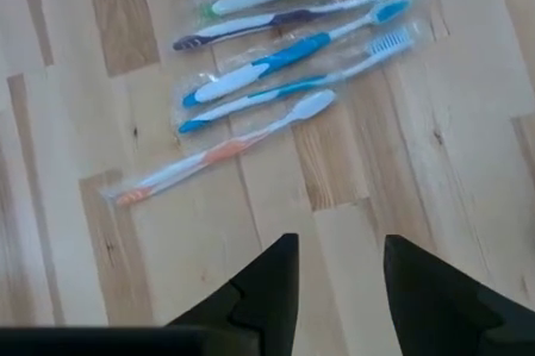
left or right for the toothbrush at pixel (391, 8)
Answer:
right
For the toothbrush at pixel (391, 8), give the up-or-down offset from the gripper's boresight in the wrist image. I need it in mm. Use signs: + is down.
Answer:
-77
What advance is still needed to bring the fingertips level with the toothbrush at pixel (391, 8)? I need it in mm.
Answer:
221
